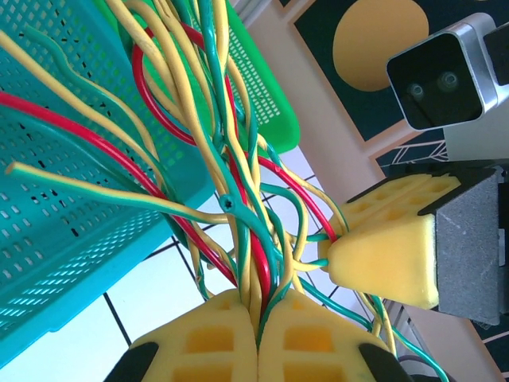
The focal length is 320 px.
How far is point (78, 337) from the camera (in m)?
0.28
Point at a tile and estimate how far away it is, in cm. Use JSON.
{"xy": [157, 290], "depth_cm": 34.7}
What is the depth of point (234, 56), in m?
0.55
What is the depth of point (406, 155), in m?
0.63
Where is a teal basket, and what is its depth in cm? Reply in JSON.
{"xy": [67, 246], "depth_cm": 30.1}
